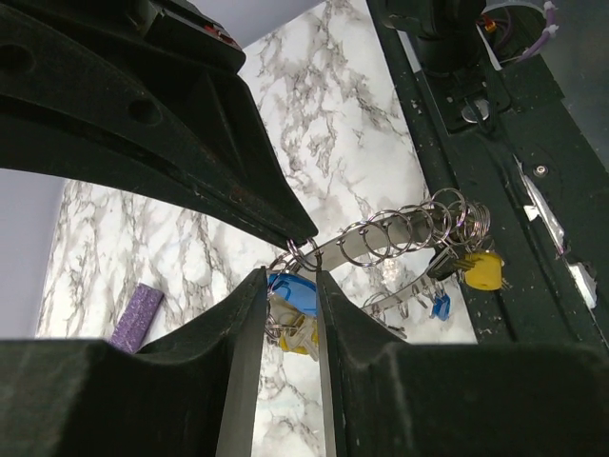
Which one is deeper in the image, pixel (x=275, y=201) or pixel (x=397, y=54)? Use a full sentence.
Between pixel (x=275, y=201) and pixel (x=397, y=54), the one that lies farther from the camera is pixel (x=397, y=54).
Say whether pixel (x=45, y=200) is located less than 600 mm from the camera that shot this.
nope
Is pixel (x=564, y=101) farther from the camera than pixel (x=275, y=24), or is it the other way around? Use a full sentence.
Looking at pixel (x=564, y=101) and pixel (x=275, y=24), the one further back is pixel (x=275, y=24).
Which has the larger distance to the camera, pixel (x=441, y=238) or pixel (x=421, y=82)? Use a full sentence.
Comparing how far pixel (x=441, y=238) and pixel (x=421, y=82) are from the camera, the farther is pixel (x=421, y=82).
